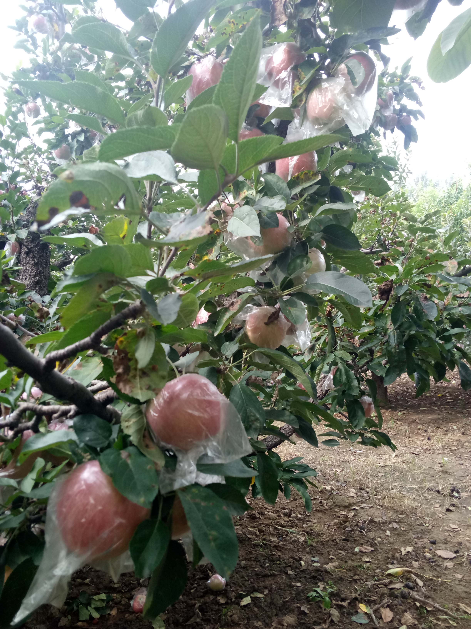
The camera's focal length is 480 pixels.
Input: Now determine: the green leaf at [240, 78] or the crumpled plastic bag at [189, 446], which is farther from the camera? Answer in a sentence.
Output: Comparing the crumpled plastic bag at [189, 446] and the green leaf at [240, 78], the more distant object is the crumpled plastic bag.
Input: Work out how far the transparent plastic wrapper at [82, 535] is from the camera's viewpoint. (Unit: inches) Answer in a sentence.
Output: The transparent plastic wrapper at [82, 535] has a depth from the camera of 16.5 in.
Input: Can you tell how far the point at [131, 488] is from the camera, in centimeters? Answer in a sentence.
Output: The distance from the camera to the point at [131, 488] is 40.7 cm.
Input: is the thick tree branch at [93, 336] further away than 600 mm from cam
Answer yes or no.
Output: no
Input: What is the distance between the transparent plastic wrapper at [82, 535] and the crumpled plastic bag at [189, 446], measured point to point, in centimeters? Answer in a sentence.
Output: The straight-line distance between the transparent plastic wrapper at [82, 535] and the crumpled plastic bag at [189, 446] is 12.3 cm.
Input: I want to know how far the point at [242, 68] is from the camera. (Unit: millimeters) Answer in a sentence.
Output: Measured from the camera, the point at [242, 68] is 406 mm away.
